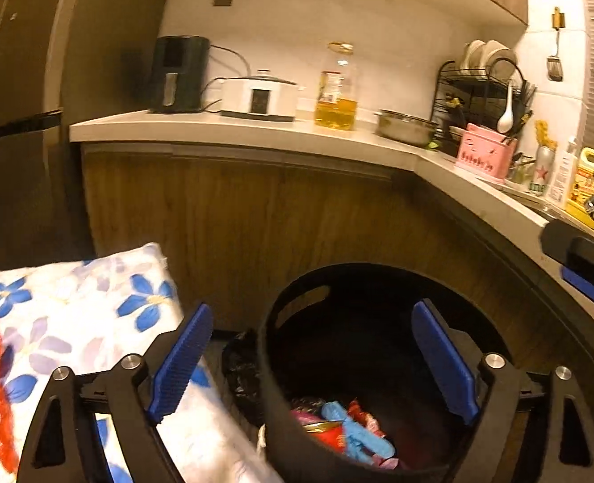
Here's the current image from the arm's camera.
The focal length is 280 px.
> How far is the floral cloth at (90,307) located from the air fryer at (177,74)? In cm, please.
approximately 84.7 cm
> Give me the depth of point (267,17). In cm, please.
approximately 89.1 cm
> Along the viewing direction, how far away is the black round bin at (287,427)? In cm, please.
approximately 14.1 cm
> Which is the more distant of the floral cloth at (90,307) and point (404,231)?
point (404,231)
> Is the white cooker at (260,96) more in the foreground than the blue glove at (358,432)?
nope
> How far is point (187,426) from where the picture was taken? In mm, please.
approximately 180 mm
